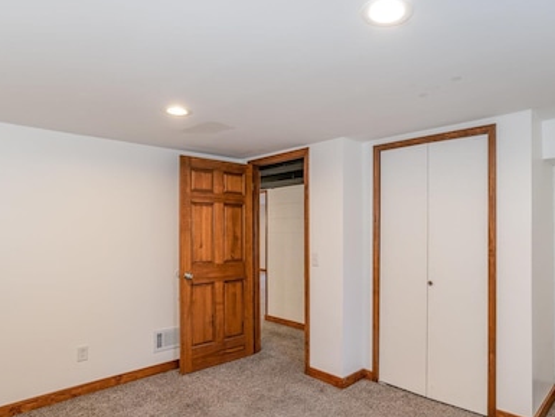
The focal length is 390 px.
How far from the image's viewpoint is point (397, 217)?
337cm

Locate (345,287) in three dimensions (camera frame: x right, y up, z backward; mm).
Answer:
(628, -730, -3428)

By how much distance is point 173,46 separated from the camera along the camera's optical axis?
73.2 inches

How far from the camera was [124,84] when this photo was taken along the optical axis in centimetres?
234

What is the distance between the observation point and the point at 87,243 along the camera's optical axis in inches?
139

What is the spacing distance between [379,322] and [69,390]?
8.99ft

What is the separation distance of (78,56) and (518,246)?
2.88 m

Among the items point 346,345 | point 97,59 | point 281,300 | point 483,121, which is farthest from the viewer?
point 281,300

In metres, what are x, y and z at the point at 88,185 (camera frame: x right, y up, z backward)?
(-1.63, 0.18, -3.57)

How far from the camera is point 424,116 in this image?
2.79 meters

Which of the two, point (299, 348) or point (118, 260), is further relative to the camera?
point (299, 348)

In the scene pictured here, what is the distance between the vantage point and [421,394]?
121 inches

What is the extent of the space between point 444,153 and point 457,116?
0.39 m

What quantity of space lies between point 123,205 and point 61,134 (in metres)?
0.75

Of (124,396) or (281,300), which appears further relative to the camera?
(281,300)

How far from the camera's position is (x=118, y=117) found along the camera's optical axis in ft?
9.88

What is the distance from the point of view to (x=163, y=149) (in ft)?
13.3

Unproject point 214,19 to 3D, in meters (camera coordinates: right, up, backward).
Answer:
(-0.24, 0.73, -1.62)

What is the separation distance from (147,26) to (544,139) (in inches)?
110

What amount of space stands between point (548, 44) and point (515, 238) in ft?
4.61

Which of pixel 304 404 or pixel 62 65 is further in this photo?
pixel 304 404

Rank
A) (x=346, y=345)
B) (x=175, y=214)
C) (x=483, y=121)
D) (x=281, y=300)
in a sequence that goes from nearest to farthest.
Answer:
1. (x=483, y=121)
2. (x=346, y=345)
3. (x=175, y=214)
4. (x=281, y=300)

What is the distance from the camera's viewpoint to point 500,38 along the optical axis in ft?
5.44
